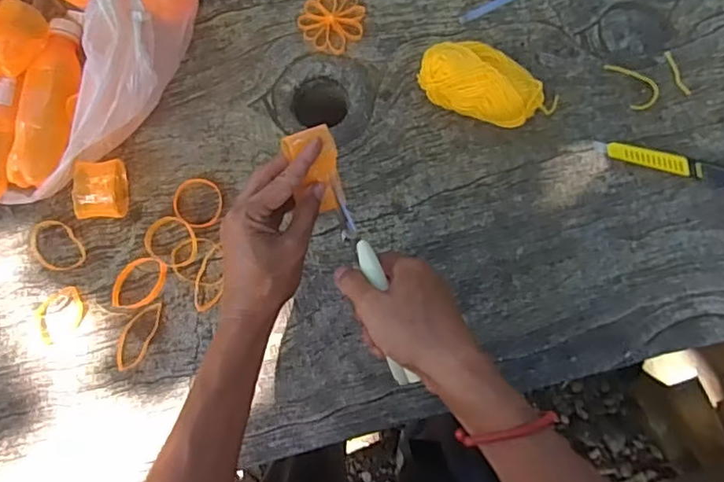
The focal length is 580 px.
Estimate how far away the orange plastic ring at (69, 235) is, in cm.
56.0
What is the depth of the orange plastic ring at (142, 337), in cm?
54.3
